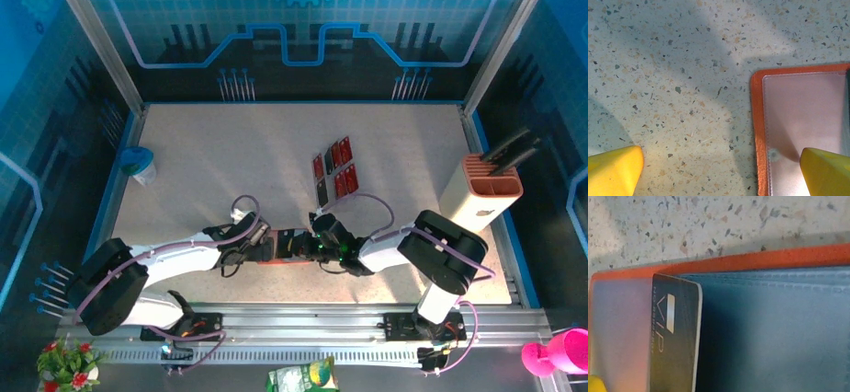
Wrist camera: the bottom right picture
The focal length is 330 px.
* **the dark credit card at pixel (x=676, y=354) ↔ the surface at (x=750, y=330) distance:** 0.021 m.
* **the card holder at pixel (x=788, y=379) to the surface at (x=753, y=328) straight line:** 0.016 m.
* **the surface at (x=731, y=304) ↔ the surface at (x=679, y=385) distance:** 0.027 m.
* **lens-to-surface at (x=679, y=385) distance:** 0.084 m.
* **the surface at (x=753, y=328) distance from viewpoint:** 0.086 m.
